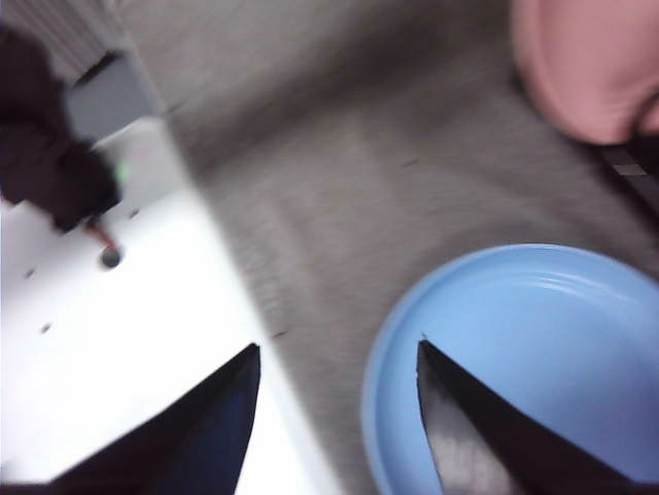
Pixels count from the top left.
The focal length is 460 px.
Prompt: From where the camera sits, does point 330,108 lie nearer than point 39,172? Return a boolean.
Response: false

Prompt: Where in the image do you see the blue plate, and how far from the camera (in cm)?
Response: 525,361, 28.8 centimetres

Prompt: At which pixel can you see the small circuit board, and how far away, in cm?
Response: I don't see the small circuit board anywhere in the frame.

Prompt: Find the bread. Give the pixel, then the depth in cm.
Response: I can't see the bread here.

